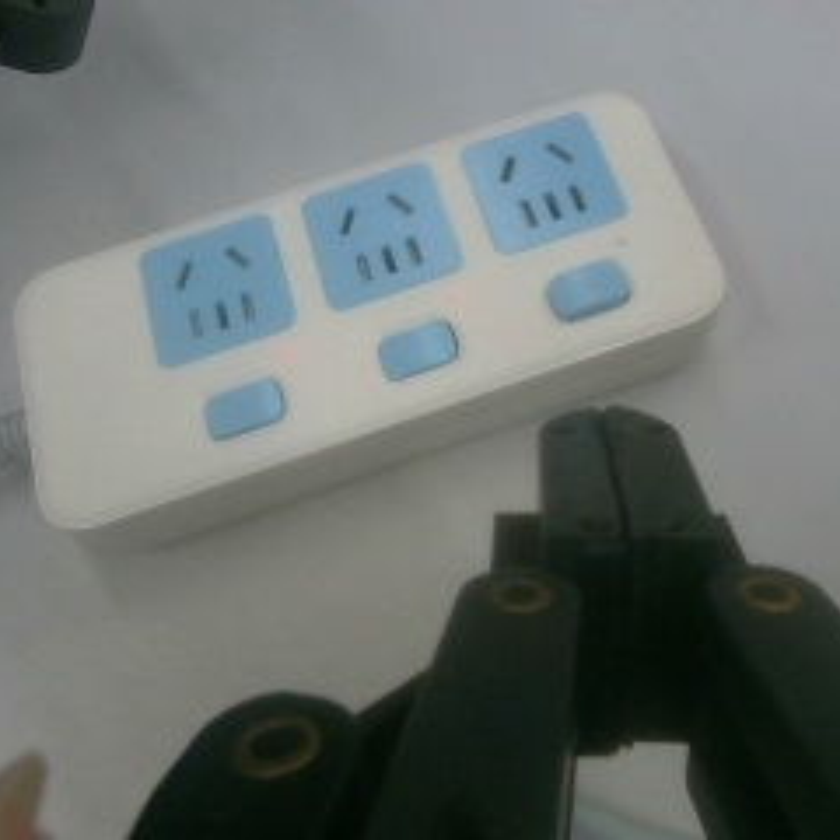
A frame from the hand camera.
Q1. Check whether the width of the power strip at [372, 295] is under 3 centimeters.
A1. No

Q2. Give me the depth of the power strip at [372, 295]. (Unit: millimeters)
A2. Relative to the camera, the power strip at [372, 295] sits at a depth of 180 millimeters.

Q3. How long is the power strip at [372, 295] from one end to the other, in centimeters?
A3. Physically, the power strip at [372, 295] is about 16.2 centimeters in length.

